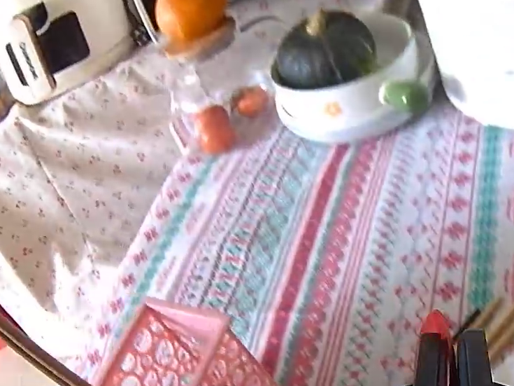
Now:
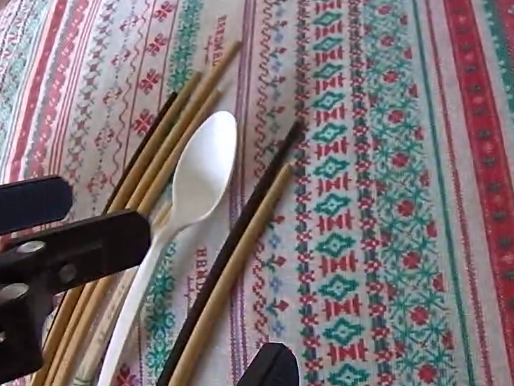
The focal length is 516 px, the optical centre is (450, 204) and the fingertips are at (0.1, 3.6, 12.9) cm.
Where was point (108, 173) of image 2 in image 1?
[405, 358]
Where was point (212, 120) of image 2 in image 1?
out of view
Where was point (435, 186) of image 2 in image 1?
out of view
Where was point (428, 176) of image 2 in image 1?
out of view
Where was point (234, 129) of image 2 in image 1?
out of view
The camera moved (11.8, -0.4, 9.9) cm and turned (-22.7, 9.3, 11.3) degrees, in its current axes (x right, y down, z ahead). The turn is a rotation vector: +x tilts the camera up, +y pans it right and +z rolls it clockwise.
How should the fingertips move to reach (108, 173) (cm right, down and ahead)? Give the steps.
In image 1: (405, 358)
Lens distortion: too large to triangulate
Depth by eye ≈ 24.9 cm
Right of the camera ≈ -19.8 cm
Down from the camera ≈ -1.8 cm
Offset = (right, down, depth) - fingertips = (-19.8, -1.8, 24.9) - (0.1, 3.6, 12.9) = (-19.9, -5.4, 12.0) cm
Would closing now pinch that exact spot? no
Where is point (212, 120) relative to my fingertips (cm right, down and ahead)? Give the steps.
In image 1: out of view, so can't triangulate
Depth by eye ≈ 22.5 cm
Right of the camera ≈ -11.4 cm
Down from the camera ≈ -4.0 cm
Offset = (right, down, depth) - fingertips = (-11.4, -4.0, 22.5) - (0.1, 3.6, 12.9) = (-11.5, -7.6, 9.6) cm
Would closing now pinch that exact spot? no
